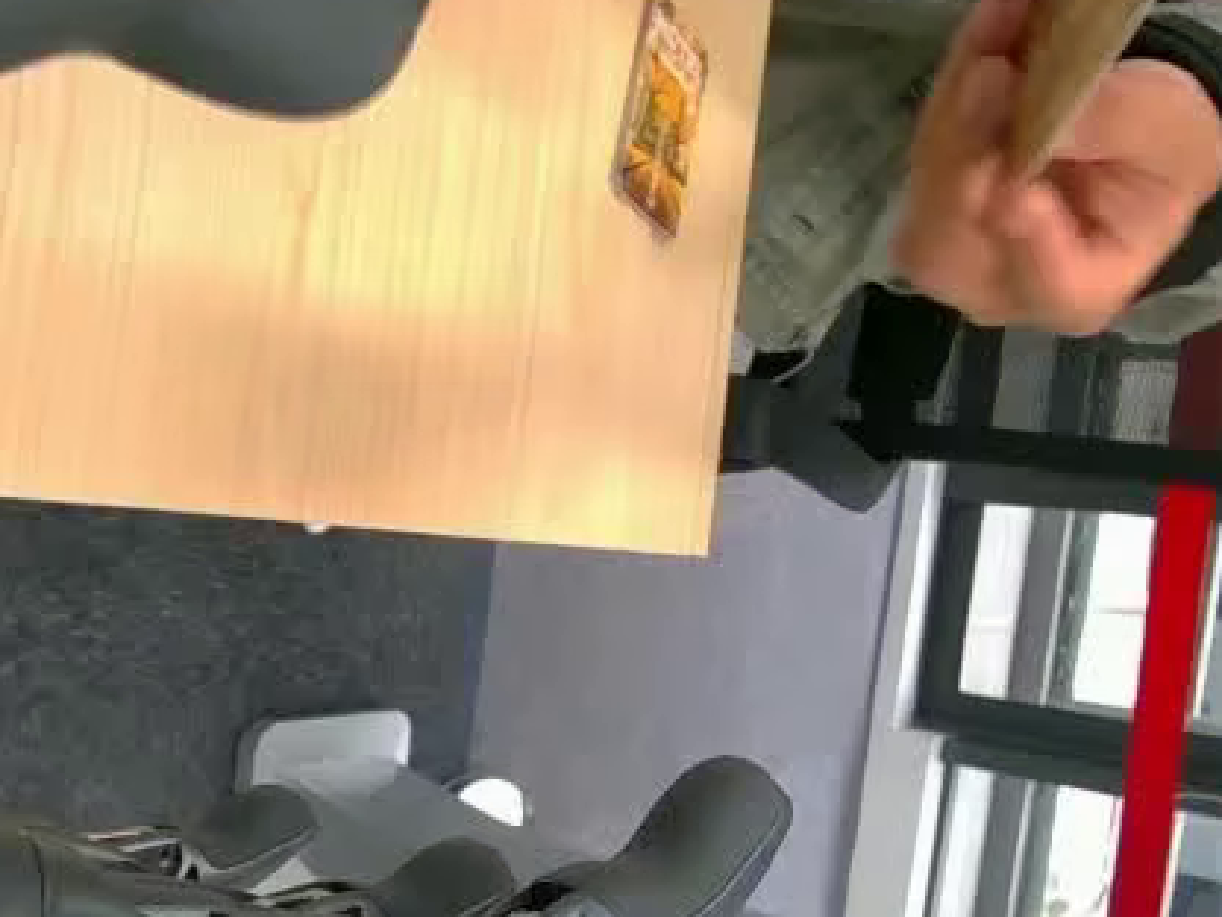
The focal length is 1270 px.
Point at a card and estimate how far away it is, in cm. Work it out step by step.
Pixel: (671, 66)
Opposite edges: (644, 212), (678, 21)
Size in the image = sqrt((678 - 644)^2 + (212 - 21)^2) = 194 px
Physical size: about 8.8 cm
Depth = focal length * physical size / size in the image = 1270 * 8.8 / 194 = 57.6 cm
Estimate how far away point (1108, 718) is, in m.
4.10
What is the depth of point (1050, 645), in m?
4.22
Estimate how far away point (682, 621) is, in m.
2.68
